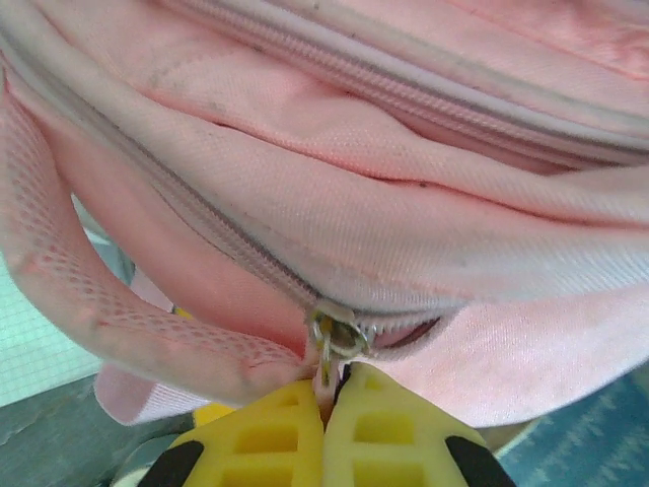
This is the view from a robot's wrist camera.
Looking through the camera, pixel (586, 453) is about 239 millimetres away.
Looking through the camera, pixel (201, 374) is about 91 millimetres away.
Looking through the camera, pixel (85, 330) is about 89 millimetres away.
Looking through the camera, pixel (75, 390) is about 206 millimetres away.
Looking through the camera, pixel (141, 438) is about 209 millimetres away.
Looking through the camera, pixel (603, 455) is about 241 millimetres away.
